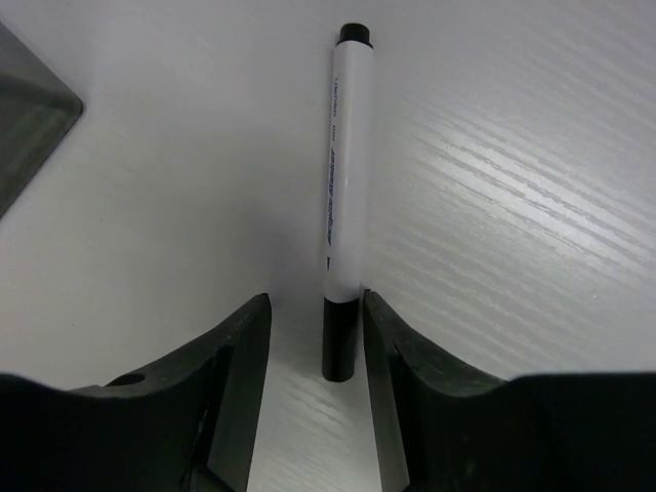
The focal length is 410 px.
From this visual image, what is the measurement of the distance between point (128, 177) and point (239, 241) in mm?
48

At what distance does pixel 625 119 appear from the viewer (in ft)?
0.435

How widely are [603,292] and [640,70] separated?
7.4cm

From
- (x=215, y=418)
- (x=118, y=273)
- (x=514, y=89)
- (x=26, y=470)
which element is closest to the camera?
(x=26, y=470)

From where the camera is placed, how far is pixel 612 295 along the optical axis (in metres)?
0.141

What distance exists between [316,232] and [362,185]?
0.024 meters

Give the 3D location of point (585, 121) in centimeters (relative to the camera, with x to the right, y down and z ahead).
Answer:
(8.5, -4.3, 13.4)

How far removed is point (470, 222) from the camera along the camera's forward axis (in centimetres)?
14.2

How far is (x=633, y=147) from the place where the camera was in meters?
0.134

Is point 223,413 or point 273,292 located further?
point 273,292

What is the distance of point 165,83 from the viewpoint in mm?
145

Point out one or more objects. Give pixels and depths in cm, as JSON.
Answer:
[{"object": "black cap", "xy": [340, 341], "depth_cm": 14.7}, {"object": "box", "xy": [31, 123], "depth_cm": 12.4}]

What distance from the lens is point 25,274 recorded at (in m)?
0.161

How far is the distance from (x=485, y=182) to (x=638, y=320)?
73 millimetres

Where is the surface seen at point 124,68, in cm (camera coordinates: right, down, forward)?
(-7.4, -6.6, 14.5)

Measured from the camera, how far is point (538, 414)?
0.106 ft

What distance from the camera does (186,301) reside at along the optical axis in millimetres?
156

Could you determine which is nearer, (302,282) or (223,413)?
(223,413)
